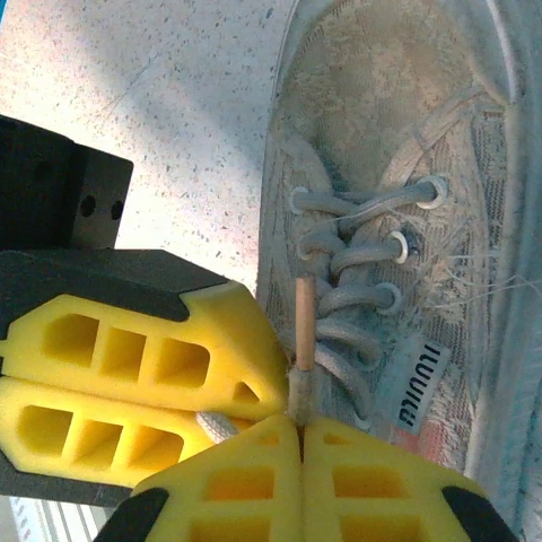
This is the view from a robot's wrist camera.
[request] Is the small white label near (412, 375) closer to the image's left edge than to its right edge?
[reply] no
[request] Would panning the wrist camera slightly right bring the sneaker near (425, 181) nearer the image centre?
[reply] yes
